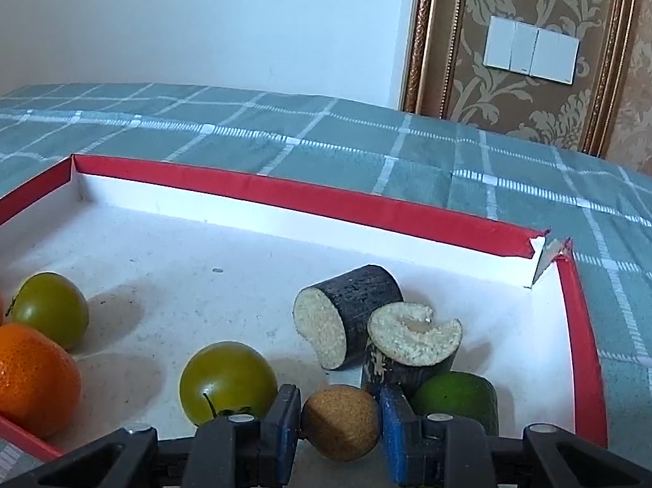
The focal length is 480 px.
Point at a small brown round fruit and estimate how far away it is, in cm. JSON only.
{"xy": [342, 422], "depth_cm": 12.5}
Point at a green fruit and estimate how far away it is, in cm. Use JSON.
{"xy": [458, 397], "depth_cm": 14.7}
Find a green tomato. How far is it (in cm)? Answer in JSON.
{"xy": [227, 382], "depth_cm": 14.9}
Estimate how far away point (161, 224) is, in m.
0.28
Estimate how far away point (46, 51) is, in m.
0.73
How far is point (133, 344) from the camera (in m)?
0.19
